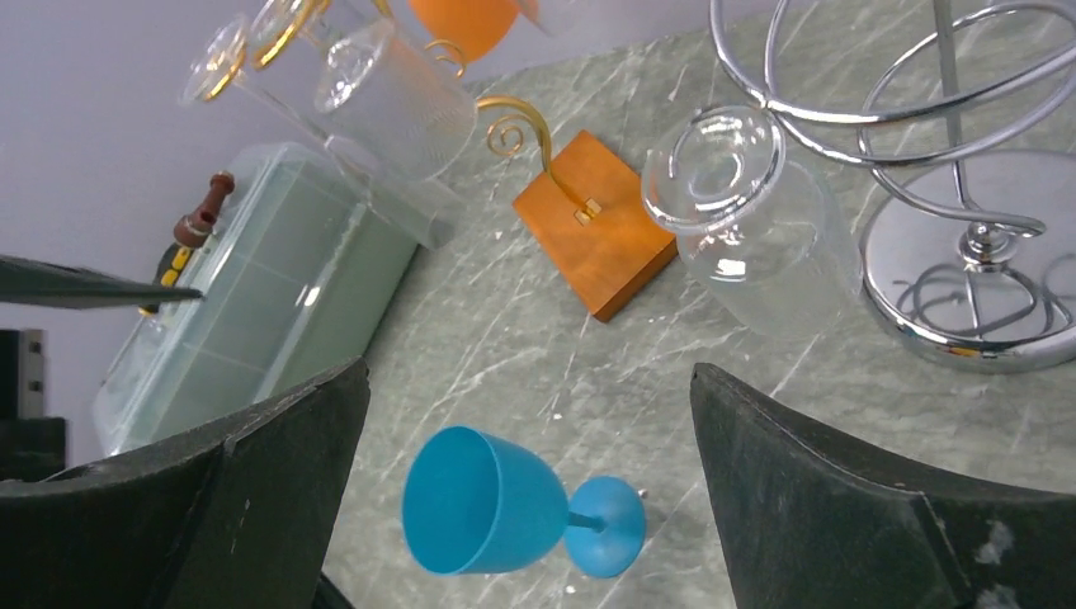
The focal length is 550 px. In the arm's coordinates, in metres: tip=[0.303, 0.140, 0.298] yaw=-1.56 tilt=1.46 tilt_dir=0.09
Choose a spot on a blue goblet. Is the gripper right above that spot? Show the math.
Blue goblet: pixel (513, 513)
Going straight down, the gripper lands at: (818, 528)
Error right in the picture ~ -0.119 m
Error up in the picture ~ -0.001 m
Picture right, in the arm's axes = (cos(yaw), sin(yaw)) = (cos(-1.56), sin(-1.56)) = (0.011, -1.000)
Picture up, in the arm's axes = (-sin(yaw), cos(yaw)) = (1.000, 0.011)
Move = error right * picture right + error up * picture up = -0.119 * (0.011, -1.000) + (-0.001) * (1.000, 0.011) = (-0.002, 0.119) m
Goal = tip + move = (0.303, 0.140) + (-0.002, 0.119) = (0.301, 0.259) m
Length of the move = sqrt((-0.002)**2 + 0.119**2) = 0.119 m
Lined up (within 0.02 m)? 0.119 >= 0.02, so no
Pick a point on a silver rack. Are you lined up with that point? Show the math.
Silver rack: pixel (970, 298)
Going straight down, the gripper lands at: (818, 528)
Error right in the picture ~ 0.121 m
Error up in the picture ~ 0.114 m
Picture right, in the arm's axes = (cos(yaw), sin(yaw)) = (cos(-1.56), sin(-1.56)) = (0.011, -1.000)
Picture up, in the arm's axes = (-sin(yaw), cos(yaw)) = (1.000, 0.011)
Move = error right * picture right + error up * picture up = 0.121 * (0.011, -1.000) + 0.114 * (1.000, 0.011) = (0.115, -0.120) m
Goal = tip + move = (0.303, 0.140) + (0.115, -0.120) = (0.418, 0.020) m
Length of the move = sqrt(0.115**2 + (-0.120)**2) = 0.166 m
Lined up (within 0.02 m)? 0.166 >= 0.02, so no
